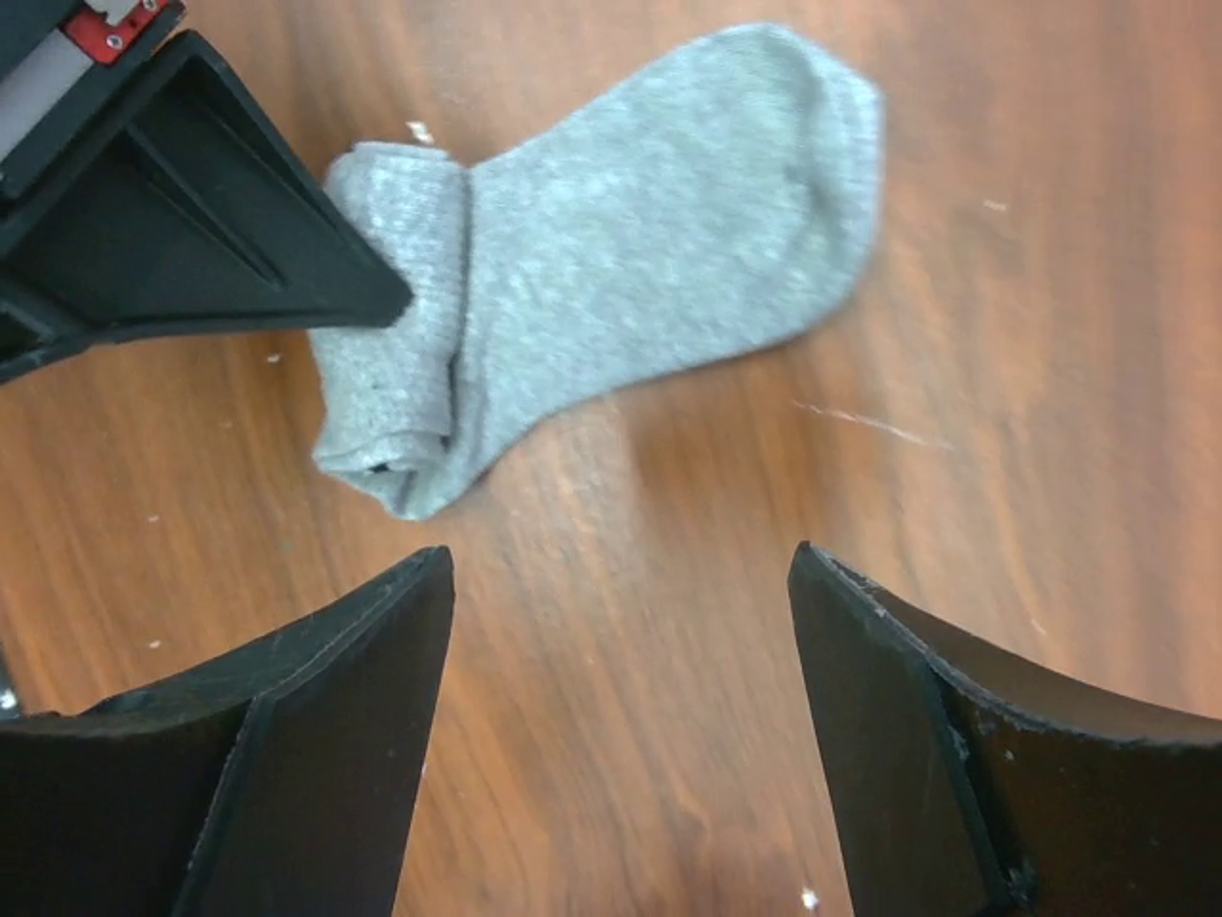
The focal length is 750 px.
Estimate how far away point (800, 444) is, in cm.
22.4
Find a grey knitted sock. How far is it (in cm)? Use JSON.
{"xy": [684, 224], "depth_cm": 21.4}
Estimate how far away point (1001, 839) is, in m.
0.066
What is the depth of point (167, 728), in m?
0.061
